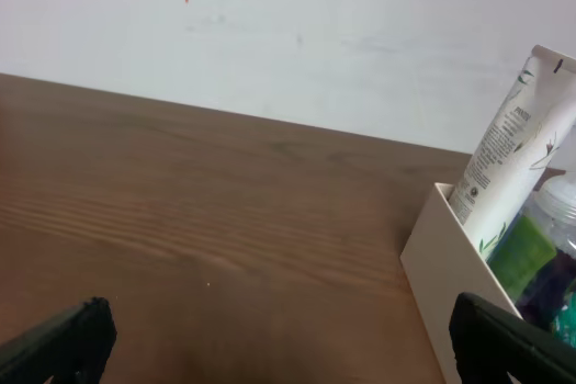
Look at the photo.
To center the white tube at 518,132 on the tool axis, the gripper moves 16.7 centimetres right and 0.0 centimetres up.
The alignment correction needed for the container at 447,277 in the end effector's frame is 13.1 centimetres right and 10.5 centimetres down.
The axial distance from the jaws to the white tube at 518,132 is 16.2 centimetres.
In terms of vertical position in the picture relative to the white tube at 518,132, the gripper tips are further down.
